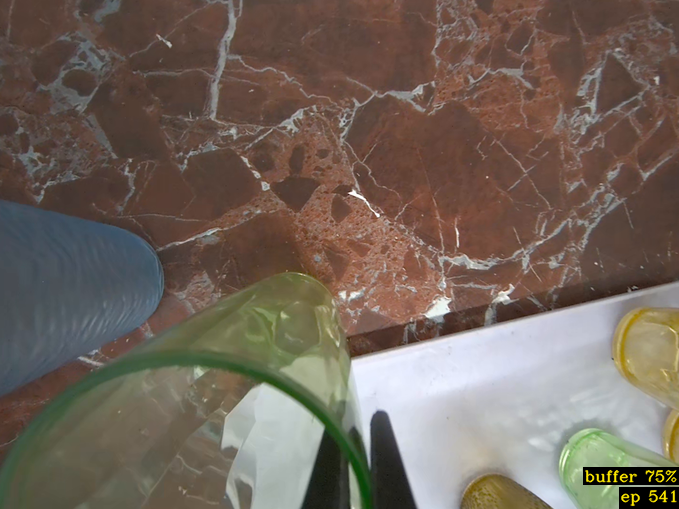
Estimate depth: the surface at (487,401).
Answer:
22.8 cm
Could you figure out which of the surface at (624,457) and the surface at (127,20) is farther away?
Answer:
the surface at (127,20)
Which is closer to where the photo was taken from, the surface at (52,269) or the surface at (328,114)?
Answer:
the surface at (52,269)
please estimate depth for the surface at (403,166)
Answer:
23.1 cm
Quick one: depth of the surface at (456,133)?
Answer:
23.2 cm
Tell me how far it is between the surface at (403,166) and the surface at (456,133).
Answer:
4.7 cm
